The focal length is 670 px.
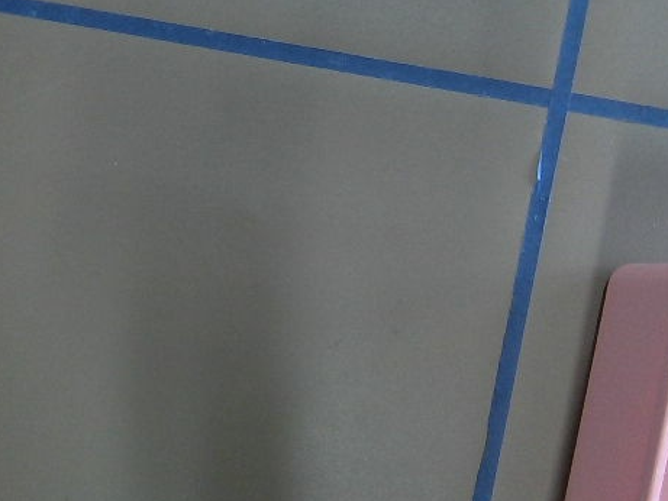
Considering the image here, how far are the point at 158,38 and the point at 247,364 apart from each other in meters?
0.182

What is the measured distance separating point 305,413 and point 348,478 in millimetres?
43

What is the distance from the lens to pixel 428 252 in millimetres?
361

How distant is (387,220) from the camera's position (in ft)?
1.181

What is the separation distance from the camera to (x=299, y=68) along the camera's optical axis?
1.169 feet

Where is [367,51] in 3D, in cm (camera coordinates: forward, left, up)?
(35.6, -1.8, 10.6)

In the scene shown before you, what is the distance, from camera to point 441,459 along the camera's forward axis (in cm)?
36.7

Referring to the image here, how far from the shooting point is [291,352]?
364 millimetres

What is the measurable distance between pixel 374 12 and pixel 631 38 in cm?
13.6

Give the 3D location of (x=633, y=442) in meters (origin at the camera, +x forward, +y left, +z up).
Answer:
(0.289, -0.127, -0.082)

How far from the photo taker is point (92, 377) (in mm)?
366

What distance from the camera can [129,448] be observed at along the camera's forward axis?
368 mm

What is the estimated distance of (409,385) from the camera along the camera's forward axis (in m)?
0.365

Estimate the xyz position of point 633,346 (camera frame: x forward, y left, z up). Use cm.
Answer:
(31.0, -13.7, -4.4)

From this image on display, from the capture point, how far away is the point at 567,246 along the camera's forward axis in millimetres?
361

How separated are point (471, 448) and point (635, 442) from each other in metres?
0.097

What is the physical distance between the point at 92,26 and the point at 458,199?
0.714 feet

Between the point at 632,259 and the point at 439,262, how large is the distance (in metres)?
0.102
